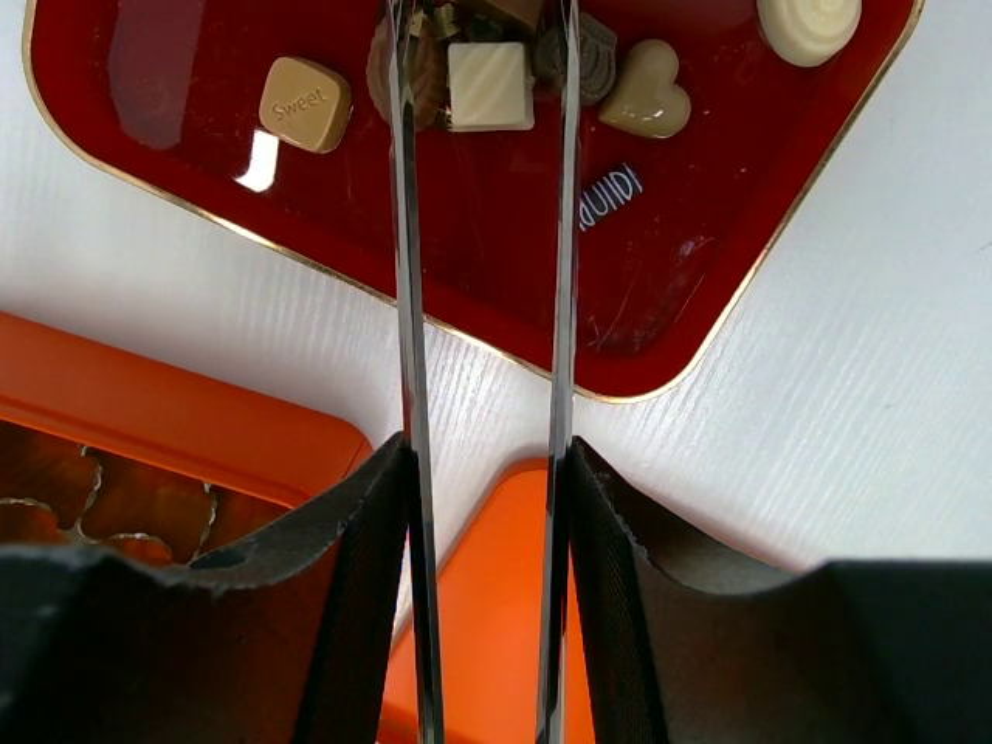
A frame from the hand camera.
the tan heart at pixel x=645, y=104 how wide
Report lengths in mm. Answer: I'd put it at 24 millimeters.
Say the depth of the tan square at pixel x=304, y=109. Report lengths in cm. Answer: 19.4 centimeters from the camera.
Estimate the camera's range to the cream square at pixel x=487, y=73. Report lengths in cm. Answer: Around 18.3 centimeters.
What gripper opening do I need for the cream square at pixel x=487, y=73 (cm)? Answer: Probably around 2.5 centimeters.
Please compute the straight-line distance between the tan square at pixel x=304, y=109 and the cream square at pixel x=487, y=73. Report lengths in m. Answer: approx 0.060 meters
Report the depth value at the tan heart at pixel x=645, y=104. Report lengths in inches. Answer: About 7.4 inches from the camera.
